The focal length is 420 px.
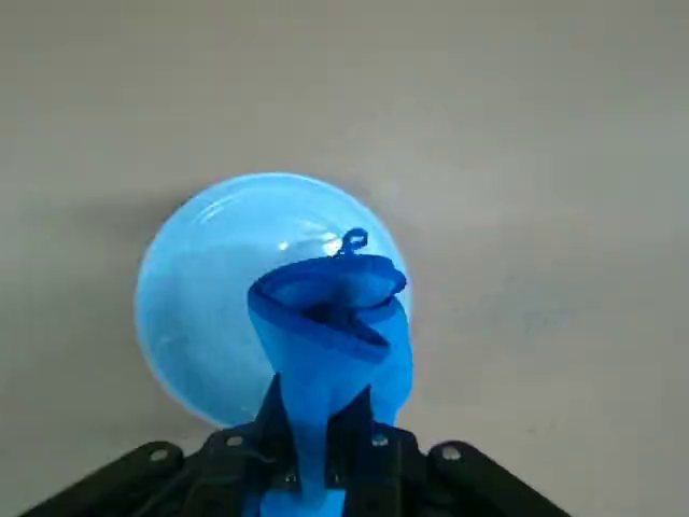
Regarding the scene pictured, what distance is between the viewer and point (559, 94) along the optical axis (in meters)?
0.336

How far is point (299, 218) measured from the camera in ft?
1.045

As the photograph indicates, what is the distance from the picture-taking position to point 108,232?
1.017ft

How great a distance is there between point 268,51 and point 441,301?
9.33 inches

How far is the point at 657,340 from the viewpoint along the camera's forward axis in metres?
0.374

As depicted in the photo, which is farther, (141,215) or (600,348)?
(600,348)

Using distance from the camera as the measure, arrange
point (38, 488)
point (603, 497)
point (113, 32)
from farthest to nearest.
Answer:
point (603, 497) → point (38, 488) → point (113, 32)

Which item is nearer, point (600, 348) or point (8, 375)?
point (8, 375)

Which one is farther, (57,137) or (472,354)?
(472,354)

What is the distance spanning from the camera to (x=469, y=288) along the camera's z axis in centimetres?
34.8

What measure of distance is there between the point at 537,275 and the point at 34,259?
1.302 ft

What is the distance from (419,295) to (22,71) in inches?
13.16

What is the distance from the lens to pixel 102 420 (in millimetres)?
325

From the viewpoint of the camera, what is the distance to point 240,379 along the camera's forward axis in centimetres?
32.6

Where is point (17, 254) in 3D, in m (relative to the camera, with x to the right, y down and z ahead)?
(-0.243, -0.006, 0.304)

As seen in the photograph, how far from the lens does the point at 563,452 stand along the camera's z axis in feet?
1.238

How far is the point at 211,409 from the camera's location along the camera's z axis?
0.316 m

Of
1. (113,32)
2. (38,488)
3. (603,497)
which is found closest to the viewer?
(113,32)

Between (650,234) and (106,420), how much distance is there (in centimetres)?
48.1

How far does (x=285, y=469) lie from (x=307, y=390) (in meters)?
0.021

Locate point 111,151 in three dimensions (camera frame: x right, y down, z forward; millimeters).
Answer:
(-174, -82, 304)

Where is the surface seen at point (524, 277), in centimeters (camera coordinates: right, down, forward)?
(15.0, 1.2, 35.2)

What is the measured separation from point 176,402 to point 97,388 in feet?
0.198
